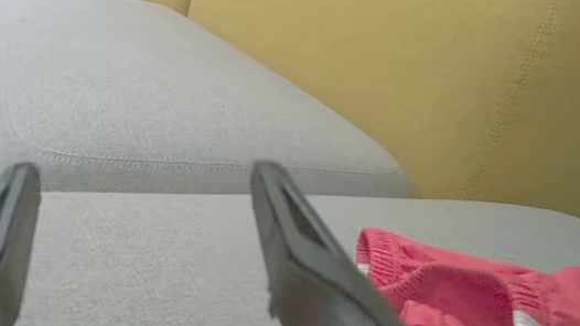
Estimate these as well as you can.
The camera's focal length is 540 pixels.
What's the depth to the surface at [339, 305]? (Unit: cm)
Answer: approx. 8.7 centimeters
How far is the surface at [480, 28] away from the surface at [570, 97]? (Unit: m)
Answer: approx. 0.139 meters
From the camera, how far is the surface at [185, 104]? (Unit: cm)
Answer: approx. 69.0 centimeters
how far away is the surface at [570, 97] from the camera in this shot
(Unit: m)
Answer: approx. 0.785 meters
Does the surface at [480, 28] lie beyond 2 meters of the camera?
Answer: no
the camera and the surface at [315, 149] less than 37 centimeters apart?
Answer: no
